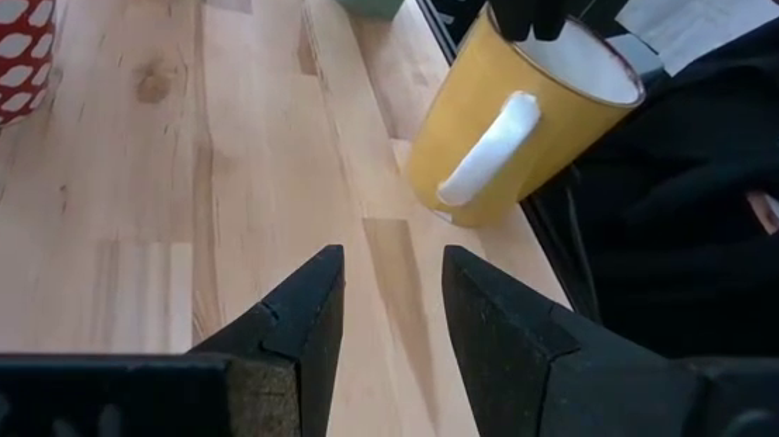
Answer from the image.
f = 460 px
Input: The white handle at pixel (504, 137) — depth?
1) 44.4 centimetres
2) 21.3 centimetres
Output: 2
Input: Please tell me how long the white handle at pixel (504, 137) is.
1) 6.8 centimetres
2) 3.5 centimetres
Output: 1
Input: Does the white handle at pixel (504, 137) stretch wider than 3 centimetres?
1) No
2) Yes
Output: 1
